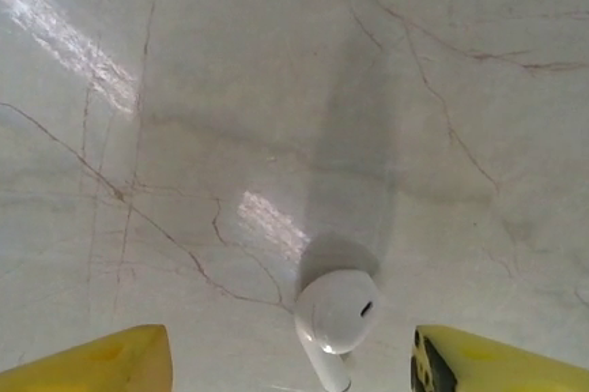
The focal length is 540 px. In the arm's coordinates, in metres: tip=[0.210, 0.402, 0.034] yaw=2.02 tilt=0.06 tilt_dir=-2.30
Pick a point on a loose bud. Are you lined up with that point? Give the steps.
Loose bud: at (336, 316)
Spot straight below the gripper: (291, 284)
Gap right in the picture: about 0.009 m
Gap up in the picture: about -0.007 m
Picture right, in the arm's axes = (cos(yaw), sin(yaw)) = (cos(2.02), sin(2.02)) = (-0.434, 0.901)
Picture up, in the arm's axes = (-sin(yaw), cos(yaw)) = (-0.901, -0.434)
Move = gap right * picture right + gap up * picture up = 0.009 * (-0.434, 0.901) + (-0.007) * (-0.901, -0.434) = (0.002, 0.011) m
Goal = tip + move = (0.210, 0.402) + (0.002, 0.011) = (0.212, 0.413) m
Distance to move = sqrt(0.002^2 + 0.011^2) = 0.011 m
Lined up (within 0.02 m)? 0.011 < 0.02, so yes
